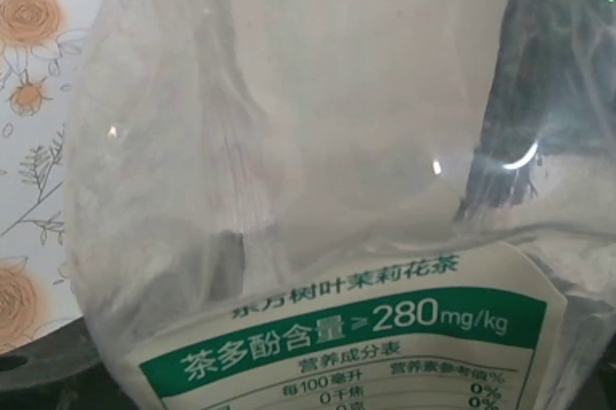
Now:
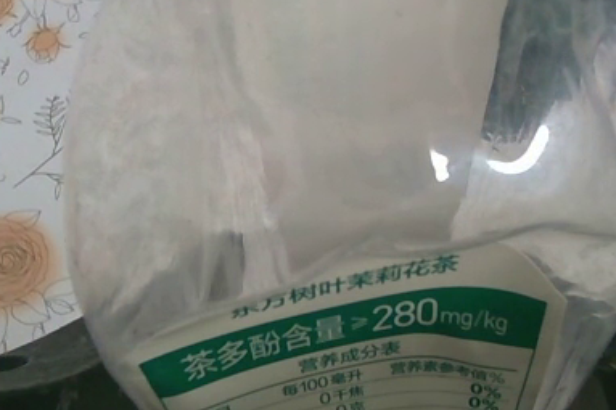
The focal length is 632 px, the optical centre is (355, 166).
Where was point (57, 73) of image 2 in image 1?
[40, 124]
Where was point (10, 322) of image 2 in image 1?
hidden
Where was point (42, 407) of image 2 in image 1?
on the gripper
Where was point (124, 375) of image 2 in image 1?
on the gripper
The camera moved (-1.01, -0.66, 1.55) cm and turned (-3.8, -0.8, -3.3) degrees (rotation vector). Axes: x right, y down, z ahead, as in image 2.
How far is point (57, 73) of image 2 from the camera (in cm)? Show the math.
Match in image 1: (40, 124)
Lens distortion: small
With the camera's turn undone = (40, 124) rotated by (3.8, 0.8, 3.3) degrees = (53, 64)
Shift in y = 64 - 73 = -9 px, too small to triangulate
Depth ≈ 33.6 cm
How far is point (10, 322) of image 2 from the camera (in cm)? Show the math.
Match in image 1: hidden, so can't triangulate
Depth ≈ 29.6 cm
